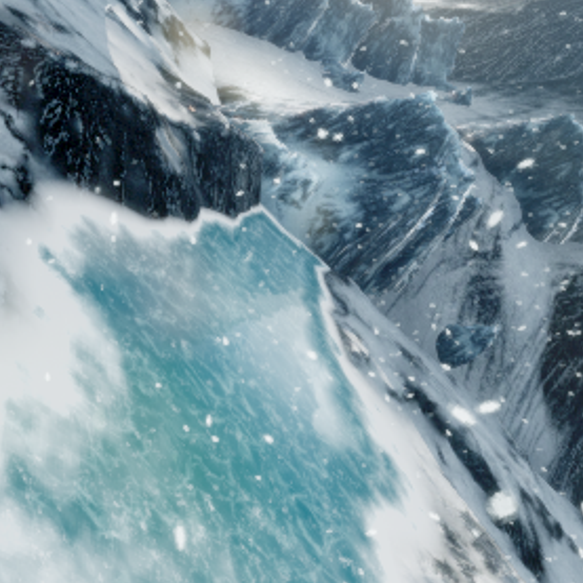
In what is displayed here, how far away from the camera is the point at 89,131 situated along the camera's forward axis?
1016 cm

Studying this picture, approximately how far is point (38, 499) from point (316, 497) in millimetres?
5682

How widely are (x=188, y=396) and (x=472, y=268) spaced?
745 inches

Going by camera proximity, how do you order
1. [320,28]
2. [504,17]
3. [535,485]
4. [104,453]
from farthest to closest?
[504,17]
[320,28]
[535,485]
[104,453]

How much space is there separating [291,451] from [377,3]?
33668mm

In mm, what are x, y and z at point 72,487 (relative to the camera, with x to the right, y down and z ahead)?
(-2051, 1751, 6471)

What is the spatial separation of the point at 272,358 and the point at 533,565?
837 cm

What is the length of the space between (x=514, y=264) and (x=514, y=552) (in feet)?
42.3

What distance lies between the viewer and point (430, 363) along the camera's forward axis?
23150 mm

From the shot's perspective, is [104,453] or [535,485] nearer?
[104,453]

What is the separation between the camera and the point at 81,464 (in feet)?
22.1

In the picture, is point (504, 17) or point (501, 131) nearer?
point (501, 131)

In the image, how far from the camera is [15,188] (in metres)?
7.98

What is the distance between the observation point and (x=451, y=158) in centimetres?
2546

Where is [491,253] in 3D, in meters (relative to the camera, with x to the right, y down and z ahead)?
(7.35, -1.70, 27.14)

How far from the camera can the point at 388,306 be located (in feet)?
77.1

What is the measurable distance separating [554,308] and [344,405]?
16.0 meters

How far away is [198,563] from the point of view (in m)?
7.55

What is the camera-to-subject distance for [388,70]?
37898mm

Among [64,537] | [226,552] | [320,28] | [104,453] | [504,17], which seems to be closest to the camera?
[64,537]

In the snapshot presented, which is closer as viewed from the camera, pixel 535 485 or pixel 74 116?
pixel 74 116

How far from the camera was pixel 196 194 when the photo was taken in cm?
1413

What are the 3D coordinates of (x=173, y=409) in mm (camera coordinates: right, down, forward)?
(-1547, 1429, 8918)
